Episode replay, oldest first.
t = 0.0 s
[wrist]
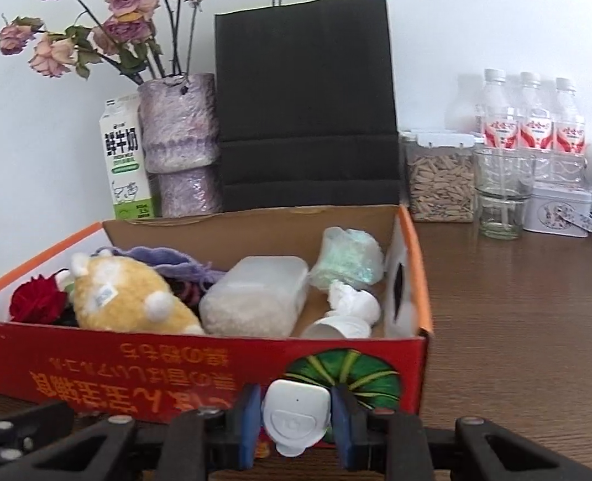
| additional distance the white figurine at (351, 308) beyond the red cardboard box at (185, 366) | 11.6 centimeters. |
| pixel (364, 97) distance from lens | 52.5 centimeters. |
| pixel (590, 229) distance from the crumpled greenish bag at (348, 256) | 39.5 centimeters. |
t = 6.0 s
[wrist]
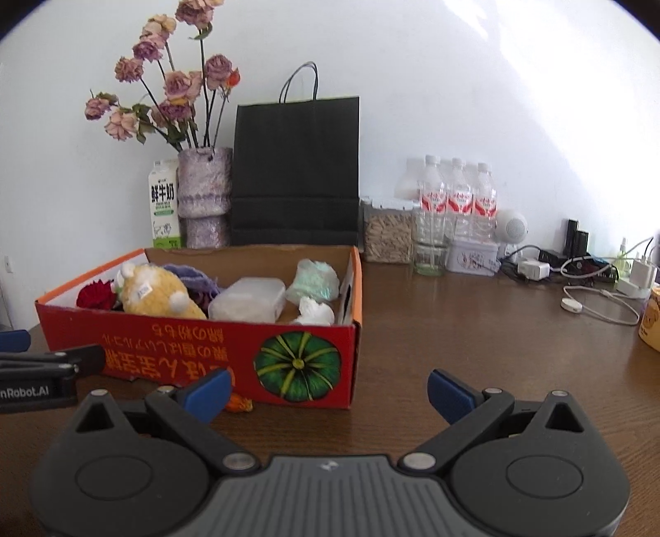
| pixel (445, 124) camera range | 57.9 centimeters. |
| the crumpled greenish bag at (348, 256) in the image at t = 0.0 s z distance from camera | 32.8 centimeters. |
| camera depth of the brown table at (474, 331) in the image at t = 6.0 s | 33.5 centimeters. |
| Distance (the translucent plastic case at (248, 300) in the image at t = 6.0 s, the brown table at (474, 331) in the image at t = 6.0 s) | 25.9 centimeters. |
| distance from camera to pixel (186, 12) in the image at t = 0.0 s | 58.3 centimeters. |
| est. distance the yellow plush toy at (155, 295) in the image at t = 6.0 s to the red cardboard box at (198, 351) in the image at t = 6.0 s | 5.5 centimeters. |
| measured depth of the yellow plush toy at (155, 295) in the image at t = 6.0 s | 20.4 centimeters. |
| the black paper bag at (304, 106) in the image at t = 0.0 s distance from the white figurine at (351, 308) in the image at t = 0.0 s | 34.7 centimeters. |
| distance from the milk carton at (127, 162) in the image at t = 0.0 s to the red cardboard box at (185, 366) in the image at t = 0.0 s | 55.6 centimeters. |
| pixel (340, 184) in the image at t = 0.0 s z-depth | 57.2 centimeters. |
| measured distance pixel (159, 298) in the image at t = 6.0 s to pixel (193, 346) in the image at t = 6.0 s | 4.7 centimeters. |
